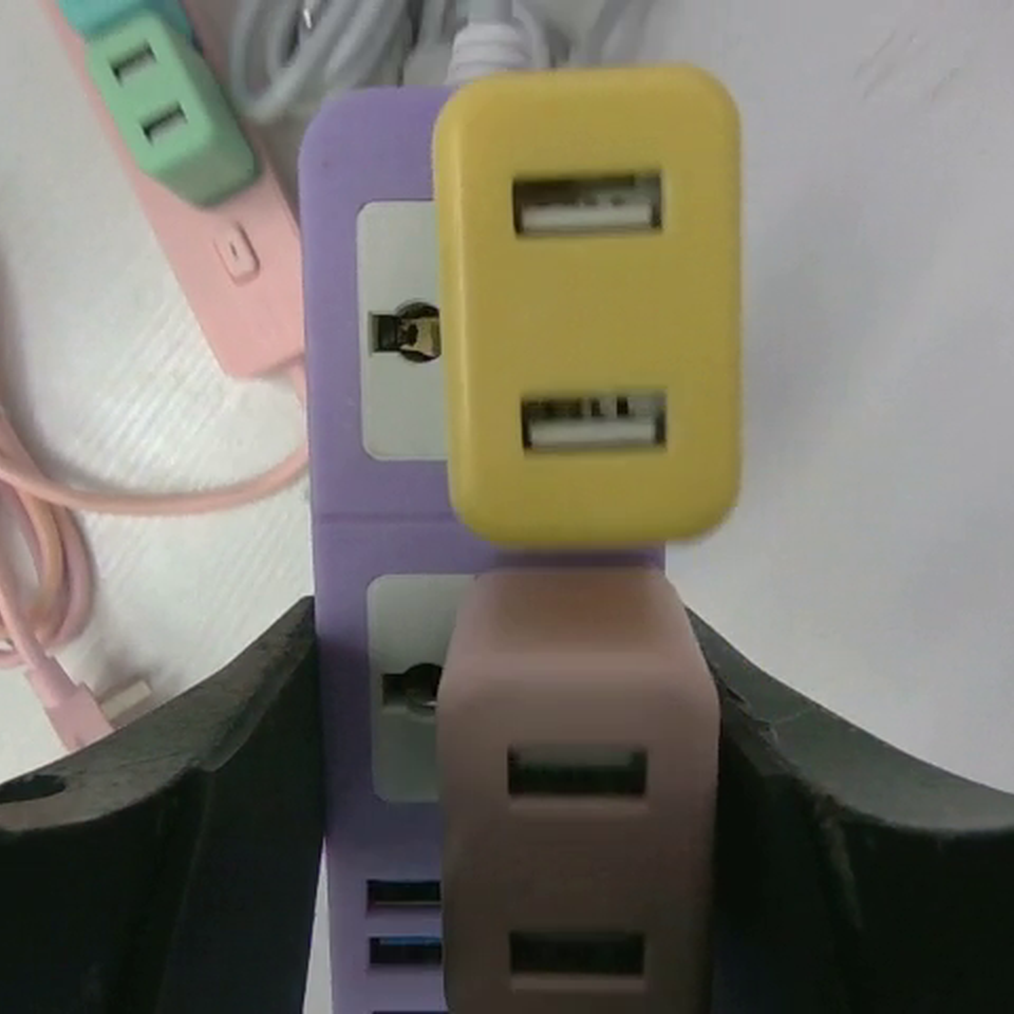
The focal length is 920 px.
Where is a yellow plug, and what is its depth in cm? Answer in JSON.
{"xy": [584, 157], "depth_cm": 9.4}
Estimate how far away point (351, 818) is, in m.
0.128
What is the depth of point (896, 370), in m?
0.324
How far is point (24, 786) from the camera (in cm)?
7.3
